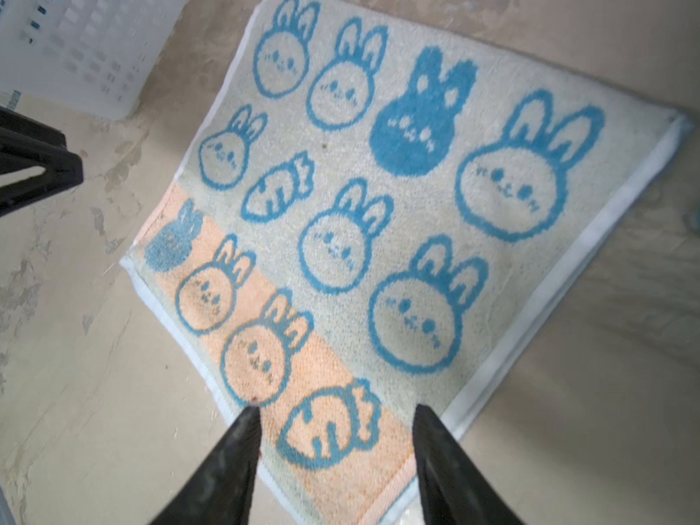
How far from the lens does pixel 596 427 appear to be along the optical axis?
0.420 feet

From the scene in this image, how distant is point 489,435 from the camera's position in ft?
0.462

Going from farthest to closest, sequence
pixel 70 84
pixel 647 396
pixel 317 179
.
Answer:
pixel 70 84 > pixel 317 179 > pixel 647 396

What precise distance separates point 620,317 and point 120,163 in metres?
0.396

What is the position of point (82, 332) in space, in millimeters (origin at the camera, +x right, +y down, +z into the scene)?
(-248, 61, 264)

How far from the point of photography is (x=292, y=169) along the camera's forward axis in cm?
20.6

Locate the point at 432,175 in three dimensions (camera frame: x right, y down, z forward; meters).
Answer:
(0.046, -0.046, 0.169)

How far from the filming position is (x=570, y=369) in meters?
0.134

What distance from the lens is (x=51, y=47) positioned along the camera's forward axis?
20.8 centimetres

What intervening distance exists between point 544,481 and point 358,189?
0.526ft

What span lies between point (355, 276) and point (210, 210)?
0.133 meters

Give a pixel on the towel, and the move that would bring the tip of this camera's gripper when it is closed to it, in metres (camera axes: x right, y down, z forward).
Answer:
(375, 228), offset (0.020, -0.068, 0.082)

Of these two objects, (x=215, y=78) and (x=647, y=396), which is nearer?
(x=647, y=396)

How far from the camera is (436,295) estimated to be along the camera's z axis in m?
0.159

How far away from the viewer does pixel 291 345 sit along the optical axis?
18.4 cm

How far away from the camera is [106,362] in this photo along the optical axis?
0.245m

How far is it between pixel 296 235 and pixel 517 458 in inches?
6.29

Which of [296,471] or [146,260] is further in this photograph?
[146,260]
